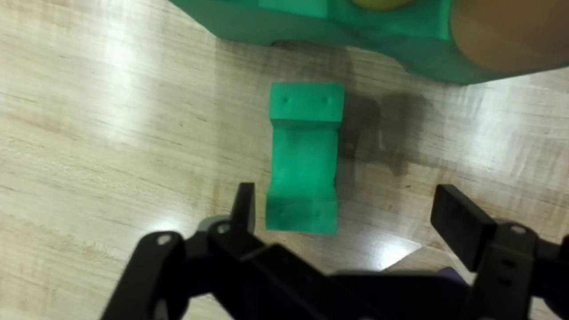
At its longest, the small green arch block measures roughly 7.6 centimeters.
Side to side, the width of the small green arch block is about 3.6 centimeters.
